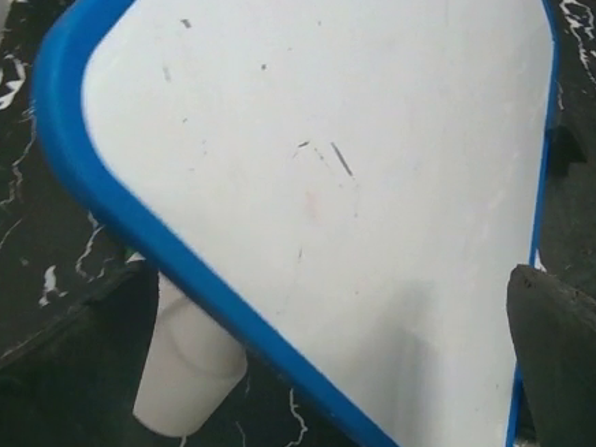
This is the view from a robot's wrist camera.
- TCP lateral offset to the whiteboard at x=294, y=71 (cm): left: 0.8
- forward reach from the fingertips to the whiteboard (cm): 2.9
